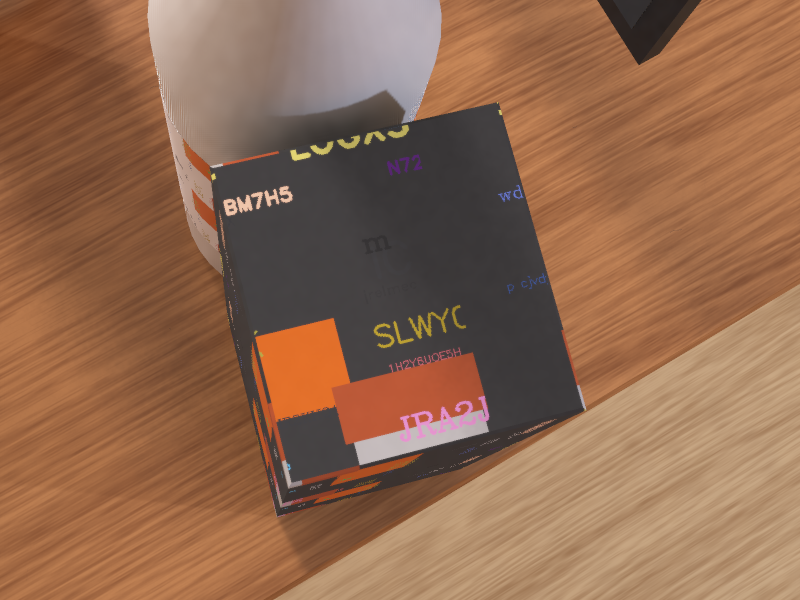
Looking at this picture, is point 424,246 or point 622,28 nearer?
point 424,246

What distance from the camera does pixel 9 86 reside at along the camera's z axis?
0.535 m

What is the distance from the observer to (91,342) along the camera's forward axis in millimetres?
520

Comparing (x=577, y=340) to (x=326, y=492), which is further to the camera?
(x=577, y=340)

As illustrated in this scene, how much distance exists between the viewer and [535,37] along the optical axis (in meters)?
0.561

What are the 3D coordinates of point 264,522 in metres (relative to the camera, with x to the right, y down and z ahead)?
(-0.051, 0.083, 0.514)

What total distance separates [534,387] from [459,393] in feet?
0.058

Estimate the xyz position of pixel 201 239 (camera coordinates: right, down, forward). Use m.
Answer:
(-0.072, -0.022, 0.502)

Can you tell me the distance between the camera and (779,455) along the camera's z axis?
4.662 feet

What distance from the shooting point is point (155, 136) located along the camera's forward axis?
53.8 cm

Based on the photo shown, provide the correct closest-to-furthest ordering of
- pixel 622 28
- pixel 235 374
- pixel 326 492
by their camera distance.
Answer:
pixel 326 492 < pixel 622 28 < pixel 235 374

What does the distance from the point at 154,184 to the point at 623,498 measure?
3.126 ft

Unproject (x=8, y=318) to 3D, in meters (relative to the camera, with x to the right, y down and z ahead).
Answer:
(-0.148, 0.007, 0.519)

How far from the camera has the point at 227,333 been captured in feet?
1.725

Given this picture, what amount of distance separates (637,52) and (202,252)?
7.38 inches

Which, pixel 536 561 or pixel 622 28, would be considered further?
pixel 536 561

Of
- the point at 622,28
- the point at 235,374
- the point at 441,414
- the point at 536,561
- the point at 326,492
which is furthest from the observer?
the point at 536,561

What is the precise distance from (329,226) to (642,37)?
0.148 meters

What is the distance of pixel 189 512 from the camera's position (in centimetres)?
51.2

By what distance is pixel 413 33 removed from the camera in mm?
340

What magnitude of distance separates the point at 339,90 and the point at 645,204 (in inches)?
9.78

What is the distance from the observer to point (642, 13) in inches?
16.26

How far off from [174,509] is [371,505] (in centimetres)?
7.4
